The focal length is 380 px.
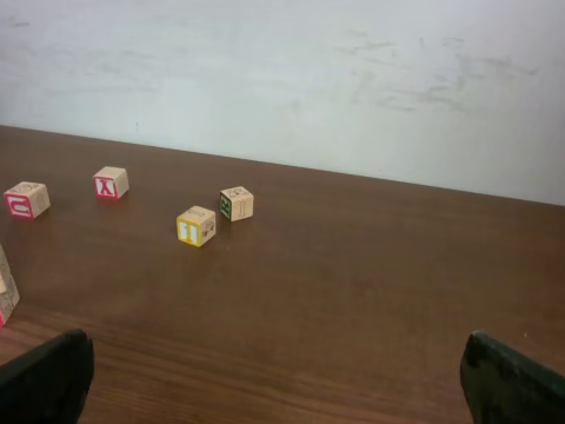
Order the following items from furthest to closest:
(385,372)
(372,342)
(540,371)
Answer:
(372,342) > (385,372) > (540,371)

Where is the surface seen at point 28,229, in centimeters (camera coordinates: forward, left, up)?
(41.5, 28.1, -1.9)

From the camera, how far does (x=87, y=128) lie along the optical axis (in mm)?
666

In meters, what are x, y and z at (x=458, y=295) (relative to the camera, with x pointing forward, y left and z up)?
(0.389, -0.178, -0.084)

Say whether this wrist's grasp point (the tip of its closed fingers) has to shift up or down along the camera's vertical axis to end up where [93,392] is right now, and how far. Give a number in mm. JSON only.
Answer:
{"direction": "down", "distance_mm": 90}

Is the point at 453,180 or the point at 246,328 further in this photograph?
the point at 453,180

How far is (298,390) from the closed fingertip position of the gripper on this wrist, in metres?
0.206

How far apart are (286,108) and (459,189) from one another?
12.00 inches

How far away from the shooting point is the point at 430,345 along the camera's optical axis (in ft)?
1.069

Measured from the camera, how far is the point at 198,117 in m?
0.625

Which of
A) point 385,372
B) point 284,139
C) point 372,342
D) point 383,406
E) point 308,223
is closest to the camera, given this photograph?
point 383,406

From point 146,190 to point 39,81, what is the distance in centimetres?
32.0

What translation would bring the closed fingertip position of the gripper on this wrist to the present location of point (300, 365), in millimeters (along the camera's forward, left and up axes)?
(201, -16, -84)

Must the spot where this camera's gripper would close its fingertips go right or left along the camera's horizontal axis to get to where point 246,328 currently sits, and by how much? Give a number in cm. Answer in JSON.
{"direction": "left", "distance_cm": 2.9}

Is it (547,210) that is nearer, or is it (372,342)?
(372,342)

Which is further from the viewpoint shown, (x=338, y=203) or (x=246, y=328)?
(x=338, y=203)

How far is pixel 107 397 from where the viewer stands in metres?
0.257

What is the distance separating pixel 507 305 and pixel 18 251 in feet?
1.630

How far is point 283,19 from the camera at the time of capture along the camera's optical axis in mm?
537

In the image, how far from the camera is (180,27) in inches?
22.14

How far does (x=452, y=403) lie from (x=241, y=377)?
0.510 feet

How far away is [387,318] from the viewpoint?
0.350 metres

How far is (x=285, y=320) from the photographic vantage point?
1.099 ft

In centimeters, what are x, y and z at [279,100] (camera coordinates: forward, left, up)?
(59.3, 0.5, 17.3)

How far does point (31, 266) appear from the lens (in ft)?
1.188

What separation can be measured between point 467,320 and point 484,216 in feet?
0.797

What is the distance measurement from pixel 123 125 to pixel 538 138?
65.9cm
